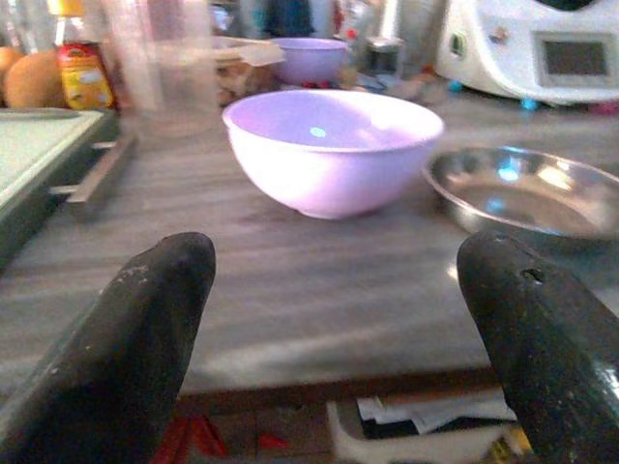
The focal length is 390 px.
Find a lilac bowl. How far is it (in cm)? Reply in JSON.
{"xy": [334, 154], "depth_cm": 20.0}
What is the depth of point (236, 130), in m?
0.220
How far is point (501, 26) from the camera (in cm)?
53.3
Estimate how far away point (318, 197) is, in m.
0.227
